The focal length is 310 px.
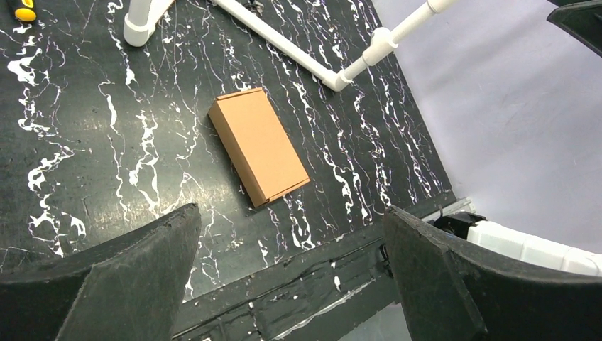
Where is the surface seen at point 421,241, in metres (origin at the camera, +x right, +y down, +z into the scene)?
(0.043, 0.023, 0.104)

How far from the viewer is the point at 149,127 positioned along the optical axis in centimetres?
46.0

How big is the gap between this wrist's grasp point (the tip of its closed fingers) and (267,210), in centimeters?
37.7

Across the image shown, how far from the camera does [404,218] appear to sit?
12.2 cm

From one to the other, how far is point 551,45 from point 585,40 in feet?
1.329

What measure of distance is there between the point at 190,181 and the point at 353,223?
1.063 ft

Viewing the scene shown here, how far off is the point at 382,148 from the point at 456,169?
0.272m

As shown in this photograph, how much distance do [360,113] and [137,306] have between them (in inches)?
27.38

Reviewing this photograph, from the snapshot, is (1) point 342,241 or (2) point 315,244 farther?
(1) point 342,241

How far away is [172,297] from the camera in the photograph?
4.55 inches

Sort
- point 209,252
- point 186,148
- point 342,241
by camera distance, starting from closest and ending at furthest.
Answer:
point 209,252 → point 186,148 → point 342,241

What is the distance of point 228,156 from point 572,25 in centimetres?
46.6

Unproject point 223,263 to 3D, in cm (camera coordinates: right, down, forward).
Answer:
(-10.7, 13.3, 45.5)

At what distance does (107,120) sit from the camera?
0.432 metres

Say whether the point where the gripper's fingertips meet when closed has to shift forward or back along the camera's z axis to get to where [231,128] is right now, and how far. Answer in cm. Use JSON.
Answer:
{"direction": "forward", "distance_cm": 32.5}

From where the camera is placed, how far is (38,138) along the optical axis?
383 mm

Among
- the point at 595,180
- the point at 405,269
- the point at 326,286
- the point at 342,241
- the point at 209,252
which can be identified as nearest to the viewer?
the point at 405,269

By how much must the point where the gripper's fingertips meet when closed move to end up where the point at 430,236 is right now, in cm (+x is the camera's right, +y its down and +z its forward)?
(4.6, 0.3, -5.0)

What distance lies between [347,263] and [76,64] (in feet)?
1.785

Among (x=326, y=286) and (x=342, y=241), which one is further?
(x=342, y=241)

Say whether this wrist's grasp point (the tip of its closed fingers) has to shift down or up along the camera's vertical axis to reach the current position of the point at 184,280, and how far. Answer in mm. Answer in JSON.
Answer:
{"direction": "down", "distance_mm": 28}

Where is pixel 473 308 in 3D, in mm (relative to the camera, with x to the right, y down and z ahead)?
(44, 33, 74)

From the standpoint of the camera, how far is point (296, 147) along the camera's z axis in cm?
59.5

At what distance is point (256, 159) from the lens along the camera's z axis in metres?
0.480

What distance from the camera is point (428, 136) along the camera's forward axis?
0.852 metres

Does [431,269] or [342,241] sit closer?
[431,269]

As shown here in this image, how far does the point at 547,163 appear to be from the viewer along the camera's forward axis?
685 mm
